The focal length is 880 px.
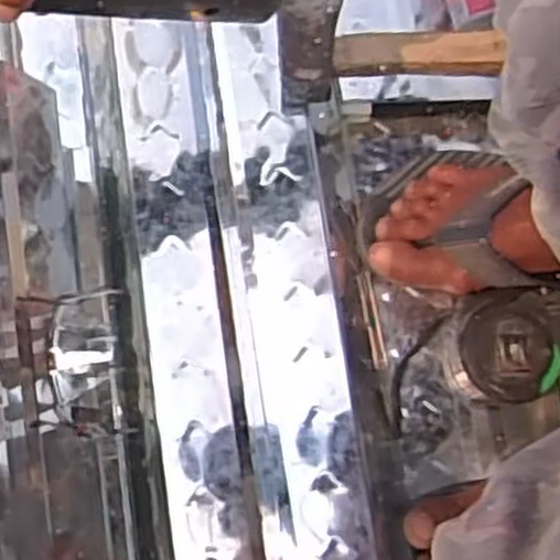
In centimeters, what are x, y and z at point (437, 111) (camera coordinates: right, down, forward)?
(12.5, -13.4, 71.5)

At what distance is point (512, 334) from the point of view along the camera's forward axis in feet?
2.07

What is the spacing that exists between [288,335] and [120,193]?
0.17 meters

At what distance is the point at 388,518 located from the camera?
631 mm

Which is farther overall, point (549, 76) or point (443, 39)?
point (443, 39)

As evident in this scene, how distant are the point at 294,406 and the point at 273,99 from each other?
0.23 meters

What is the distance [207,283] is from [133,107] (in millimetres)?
146

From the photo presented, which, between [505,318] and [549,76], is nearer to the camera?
[549,76]

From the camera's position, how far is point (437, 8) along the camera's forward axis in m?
0.75

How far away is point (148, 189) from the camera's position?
64.4 centimetres

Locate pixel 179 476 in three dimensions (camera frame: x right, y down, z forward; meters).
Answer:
(-0.070, 0.136, 0.599)

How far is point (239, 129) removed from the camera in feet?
2.18

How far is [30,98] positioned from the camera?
0.55 meters

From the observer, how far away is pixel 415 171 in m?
0.69

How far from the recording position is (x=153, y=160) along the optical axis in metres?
0.65

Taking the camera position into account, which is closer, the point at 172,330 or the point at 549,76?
the point at 549,76

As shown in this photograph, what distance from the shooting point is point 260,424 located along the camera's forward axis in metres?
0.61

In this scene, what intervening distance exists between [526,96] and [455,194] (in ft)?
1.08

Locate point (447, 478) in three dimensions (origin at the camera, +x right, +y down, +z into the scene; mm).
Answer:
(123, 147, 651)

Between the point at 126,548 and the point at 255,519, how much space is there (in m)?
0.10

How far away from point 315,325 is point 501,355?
13.2 cm
